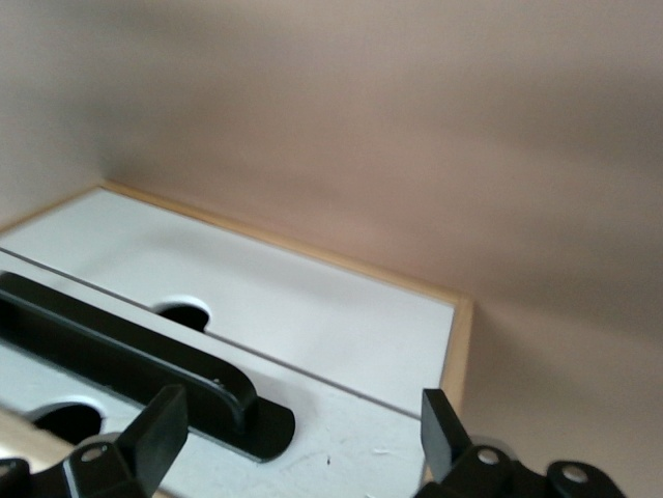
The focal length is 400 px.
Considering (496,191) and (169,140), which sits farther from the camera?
(169,140)

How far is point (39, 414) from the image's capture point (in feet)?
0.653

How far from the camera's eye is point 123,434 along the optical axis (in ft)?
0.378

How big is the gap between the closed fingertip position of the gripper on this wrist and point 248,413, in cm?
4.0

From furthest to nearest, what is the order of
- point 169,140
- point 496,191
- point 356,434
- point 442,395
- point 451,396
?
1. point 169,140
2. point 496,191
3. point 451,396
4. point 356,434
5. point 442,395

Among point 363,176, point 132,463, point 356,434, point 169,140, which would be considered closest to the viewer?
point 132,463

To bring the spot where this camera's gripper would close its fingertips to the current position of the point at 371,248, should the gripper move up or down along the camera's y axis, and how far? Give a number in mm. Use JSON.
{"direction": "up", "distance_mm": 61}

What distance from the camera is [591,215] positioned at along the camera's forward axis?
229mm

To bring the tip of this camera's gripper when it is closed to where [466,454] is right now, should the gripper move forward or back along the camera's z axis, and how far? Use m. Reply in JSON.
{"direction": "back", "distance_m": 0.058}

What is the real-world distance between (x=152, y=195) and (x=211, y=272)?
11.5cm

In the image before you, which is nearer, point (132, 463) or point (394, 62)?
point (132, 463)

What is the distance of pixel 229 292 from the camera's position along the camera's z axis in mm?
270

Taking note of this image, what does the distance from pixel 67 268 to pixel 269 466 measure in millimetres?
195

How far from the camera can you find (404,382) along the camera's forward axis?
227mm

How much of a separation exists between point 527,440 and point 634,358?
0.121 metres

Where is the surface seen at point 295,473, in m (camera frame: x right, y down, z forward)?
(-0.018, 0.103, 0.184)

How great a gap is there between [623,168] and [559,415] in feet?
0.665

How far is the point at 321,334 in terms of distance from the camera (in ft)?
0.819

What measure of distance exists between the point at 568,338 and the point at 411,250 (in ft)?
0.406

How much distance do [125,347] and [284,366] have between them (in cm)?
8.4

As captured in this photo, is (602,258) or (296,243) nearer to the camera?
(602,258)

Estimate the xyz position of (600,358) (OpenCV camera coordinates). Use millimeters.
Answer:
(184, 75, 275)

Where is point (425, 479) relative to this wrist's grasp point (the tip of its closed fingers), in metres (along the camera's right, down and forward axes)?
(0.053, 0.047, 0.021)

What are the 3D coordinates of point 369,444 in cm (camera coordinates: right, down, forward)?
(1.7, 9.6, 19.7)

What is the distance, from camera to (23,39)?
31.2 centimetres

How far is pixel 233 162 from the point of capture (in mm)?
301

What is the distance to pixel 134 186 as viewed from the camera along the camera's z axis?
13.95 inches
